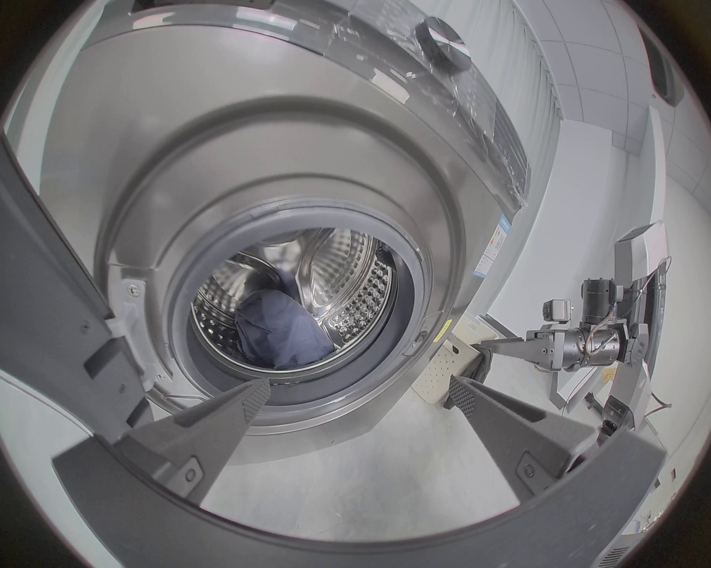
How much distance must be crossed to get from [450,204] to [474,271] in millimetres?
150

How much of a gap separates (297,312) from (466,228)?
14.33 inches

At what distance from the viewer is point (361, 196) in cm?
15.4

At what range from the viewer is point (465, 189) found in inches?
7.36

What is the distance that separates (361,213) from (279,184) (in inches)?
2.72

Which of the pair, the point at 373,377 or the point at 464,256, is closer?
the point at 464,256

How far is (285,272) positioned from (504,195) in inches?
18.41

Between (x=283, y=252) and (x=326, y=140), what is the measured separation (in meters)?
0.346

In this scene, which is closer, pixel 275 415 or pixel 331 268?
pixel 275 415

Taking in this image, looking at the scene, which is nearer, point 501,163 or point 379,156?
point 379,156

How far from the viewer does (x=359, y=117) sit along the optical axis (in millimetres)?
112

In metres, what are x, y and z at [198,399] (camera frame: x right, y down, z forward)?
(-0.199, 0.148, 0.177)

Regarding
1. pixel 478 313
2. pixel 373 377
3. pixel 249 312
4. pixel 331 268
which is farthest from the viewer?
pixel 478 313

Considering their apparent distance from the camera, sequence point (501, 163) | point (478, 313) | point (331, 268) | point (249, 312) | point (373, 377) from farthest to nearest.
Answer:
point (478, 313)
point (331, 268)
point (249, 312)
point (373, 377)
point (501, 163)

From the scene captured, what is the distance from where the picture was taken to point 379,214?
0.542 ft

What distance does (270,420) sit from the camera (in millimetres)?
259

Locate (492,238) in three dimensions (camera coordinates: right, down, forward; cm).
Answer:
(22.4, -7.3, 26.8)

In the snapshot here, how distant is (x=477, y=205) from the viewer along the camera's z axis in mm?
210

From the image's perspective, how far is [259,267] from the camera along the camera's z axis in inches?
16.72

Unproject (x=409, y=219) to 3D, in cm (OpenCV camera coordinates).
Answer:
(5.7, -6.6, 18.9)

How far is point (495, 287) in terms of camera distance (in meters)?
1.837

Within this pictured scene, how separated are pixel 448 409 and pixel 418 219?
928 millimetres

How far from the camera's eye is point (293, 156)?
0.116 meters
